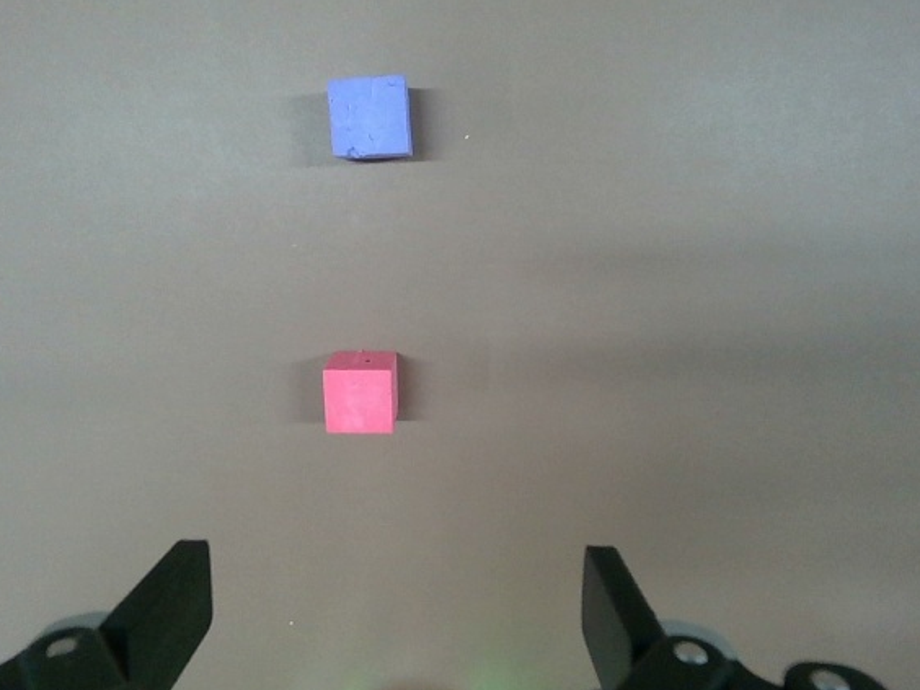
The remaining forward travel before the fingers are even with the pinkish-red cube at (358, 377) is 15 in.
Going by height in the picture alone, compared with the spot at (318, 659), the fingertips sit higher.
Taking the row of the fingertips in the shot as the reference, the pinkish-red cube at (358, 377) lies above it.
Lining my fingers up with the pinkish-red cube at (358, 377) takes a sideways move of 2 in to the left.
